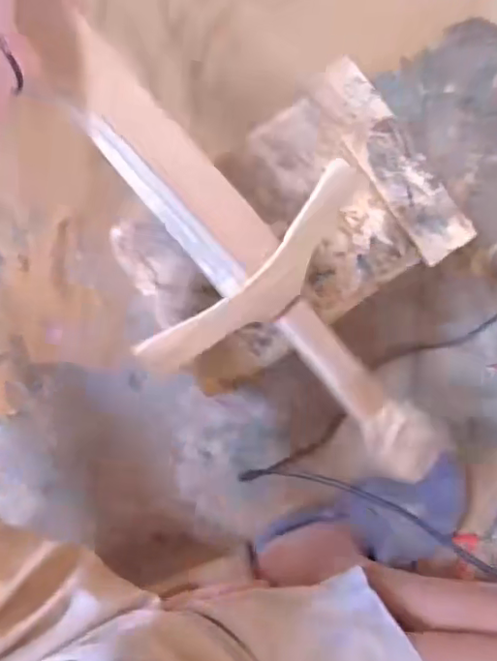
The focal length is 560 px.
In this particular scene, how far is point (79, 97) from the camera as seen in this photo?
39.2cm

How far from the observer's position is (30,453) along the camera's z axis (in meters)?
0.731

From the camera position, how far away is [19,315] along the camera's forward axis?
2.483ft

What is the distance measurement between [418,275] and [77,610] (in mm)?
544

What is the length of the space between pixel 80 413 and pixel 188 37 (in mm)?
560

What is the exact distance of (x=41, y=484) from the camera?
72.5 centimetres

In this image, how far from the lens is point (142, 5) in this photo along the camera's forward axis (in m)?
0.787

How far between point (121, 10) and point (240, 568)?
75.4 centimetres

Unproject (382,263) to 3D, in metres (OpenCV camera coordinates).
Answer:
(0.142, -0.071, 0.592)

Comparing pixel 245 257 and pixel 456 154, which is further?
pixel 456 154

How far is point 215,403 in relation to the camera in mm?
736

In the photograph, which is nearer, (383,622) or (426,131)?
(383,622)

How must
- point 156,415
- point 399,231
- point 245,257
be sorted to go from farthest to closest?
point 156,415, point 399,231, point 245,257

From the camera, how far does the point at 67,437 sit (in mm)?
732

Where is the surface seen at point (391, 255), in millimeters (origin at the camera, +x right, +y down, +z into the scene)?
(151, -78, 586)

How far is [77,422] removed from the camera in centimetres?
73.3

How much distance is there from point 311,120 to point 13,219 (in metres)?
0.432

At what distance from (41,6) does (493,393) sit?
0.660 metres

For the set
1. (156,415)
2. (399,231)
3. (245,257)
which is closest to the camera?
(245,257)

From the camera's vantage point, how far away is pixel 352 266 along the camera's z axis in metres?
0.581

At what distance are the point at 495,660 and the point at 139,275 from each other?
1.493ft

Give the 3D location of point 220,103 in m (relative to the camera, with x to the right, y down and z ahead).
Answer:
(-0.038, -0.312, 0.757)
